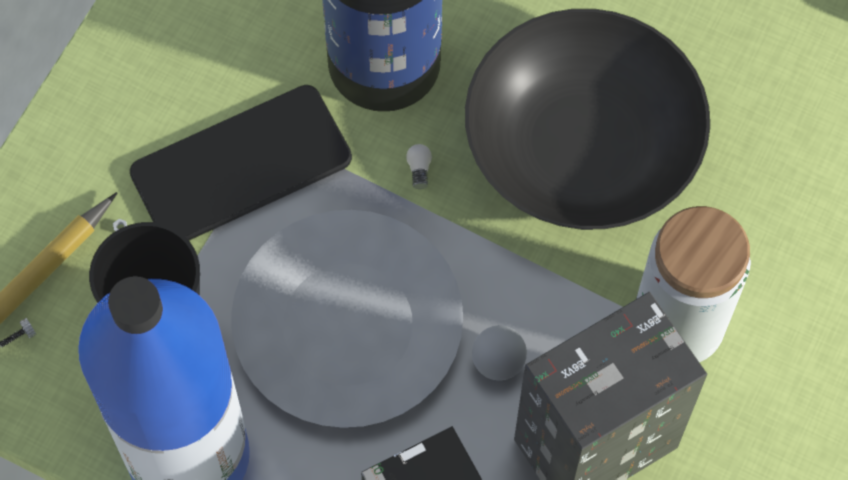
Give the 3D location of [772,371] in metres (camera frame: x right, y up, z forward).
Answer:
(0.255, -0.096, 1.516)

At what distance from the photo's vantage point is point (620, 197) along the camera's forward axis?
155.9 centimetres

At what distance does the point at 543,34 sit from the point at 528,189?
0.402ft

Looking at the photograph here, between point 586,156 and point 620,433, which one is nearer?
point 620,433

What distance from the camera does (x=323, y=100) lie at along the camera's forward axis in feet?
5.22

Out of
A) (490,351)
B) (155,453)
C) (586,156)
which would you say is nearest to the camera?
(155,453)

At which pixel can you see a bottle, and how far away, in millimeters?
[164, 383], 1245 millimeters

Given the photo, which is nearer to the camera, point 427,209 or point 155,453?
point 155,453

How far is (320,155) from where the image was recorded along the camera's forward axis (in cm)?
157.2

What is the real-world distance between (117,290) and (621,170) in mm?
499

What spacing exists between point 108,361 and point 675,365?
365 mm

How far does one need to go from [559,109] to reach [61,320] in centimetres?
40.9

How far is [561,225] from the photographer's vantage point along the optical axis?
4.952 ft

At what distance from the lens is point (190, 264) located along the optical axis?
4.776 ft

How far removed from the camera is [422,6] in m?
1.46

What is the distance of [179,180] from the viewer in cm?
156.3

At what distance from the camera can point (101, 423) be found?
4.919ft

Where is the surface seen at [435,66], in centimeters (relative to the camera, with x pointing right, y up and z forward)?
(0.9, 13.2, 158.0)

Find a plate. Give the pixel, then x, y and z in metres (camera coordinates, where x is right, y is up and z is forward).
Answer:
(347, 318), at (-0.056, -0.058, 1.526)
